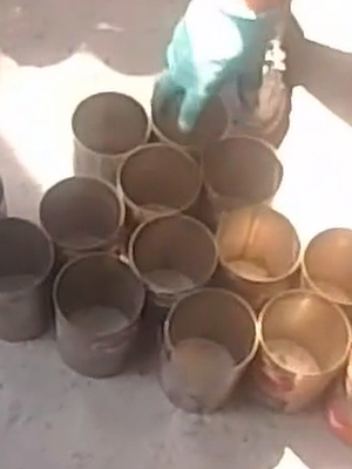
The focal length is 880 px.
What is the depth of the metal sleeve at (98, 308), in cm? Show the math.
Opposite edges: (98, 252), (98, 378)
Actual size: about 13.7 cm
Size in pixels = 378 - 252 = 126 px
Depth = focal length * actual size / size in pixels = 880 * 13.7 / 126 = 95.7 cm
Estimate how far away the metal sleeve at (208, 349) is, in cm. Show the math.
Opposite edges: (208, 287), (208, 412)
Actual size: about 13.5 cm
Size in pixels = 412 - 287 = 125 px
Depth = focal length * actual size / size in pixels = 880 * 13.5 / 125 = 95.0 cm
